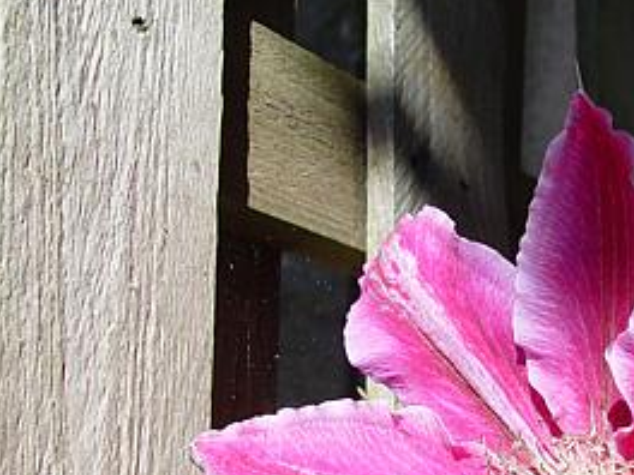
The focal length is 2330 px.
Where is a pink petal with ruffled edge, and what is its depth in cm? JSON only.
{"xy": [584, 265], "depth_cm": 44.1}
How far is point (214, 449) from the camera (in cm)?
42.7
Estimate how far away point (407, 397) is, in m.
0.45
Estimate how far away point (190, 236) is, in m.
0.44
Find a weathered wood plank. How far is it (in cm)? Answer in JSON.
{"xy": [306, 149], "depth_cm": 48.8}
